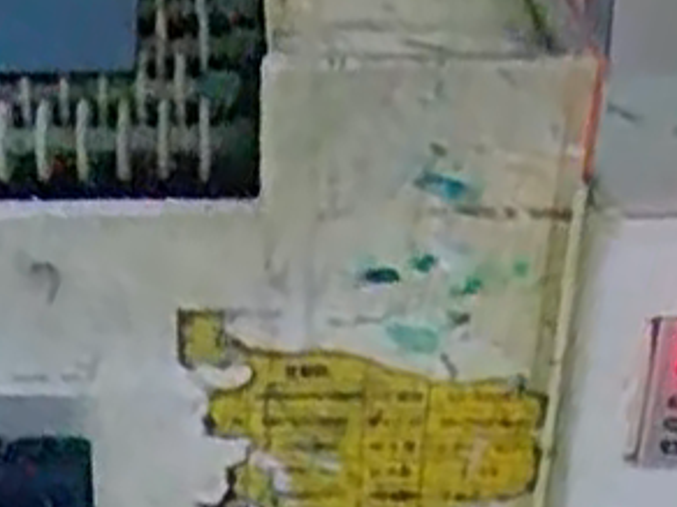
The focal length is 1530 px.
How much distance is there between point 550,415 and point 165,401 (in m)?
0.178

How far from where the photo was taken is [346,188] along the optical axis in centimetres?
65.0

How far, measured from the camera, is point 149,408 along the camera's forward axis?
0.718 metres

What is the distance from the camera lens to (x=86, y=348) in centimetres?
69.5

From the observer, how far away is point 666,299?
666mm

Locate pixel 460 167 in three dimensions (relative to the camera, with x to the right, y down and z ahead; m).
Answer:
(0.050, -0.036, 0.642)

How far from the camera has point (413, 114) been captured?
2.046 ft

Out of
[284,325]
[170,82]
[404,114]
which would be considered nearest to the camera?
[404,114]

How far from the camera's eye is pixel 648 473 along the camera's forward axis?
716mm

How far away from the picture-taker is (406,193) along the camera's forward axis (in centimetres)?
65.0

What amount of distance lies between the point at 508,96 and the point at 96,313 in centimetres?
20.9

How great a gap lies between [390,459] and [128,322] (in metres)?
0.142

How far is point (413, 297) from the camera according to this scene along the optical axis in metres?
0.684

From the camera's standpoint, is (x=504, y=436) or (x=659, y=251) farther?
(x=504, y=436)

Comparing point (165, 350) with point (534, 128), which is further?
point (165, 350)

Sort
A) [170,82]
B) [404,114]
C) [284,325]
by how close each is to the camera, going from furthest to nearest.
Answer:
1. [170,82]
2. [284,325]
3. [404,114]

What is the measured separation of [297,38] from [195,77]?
9.9 centimetres

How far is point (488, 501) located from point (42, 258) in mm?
241

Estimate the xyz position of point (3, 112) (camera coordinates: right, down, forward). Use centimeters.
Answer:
(-16.6, -7.0, 74.5)

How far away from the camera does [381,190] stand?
650mm

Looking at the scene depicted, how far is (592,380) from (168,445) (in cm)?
20.1

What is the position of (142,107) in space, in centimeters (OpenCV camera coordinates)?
(-9.9, -7.4, 76.7)

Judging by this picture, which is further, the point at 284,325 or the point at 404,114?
the point at 284,325
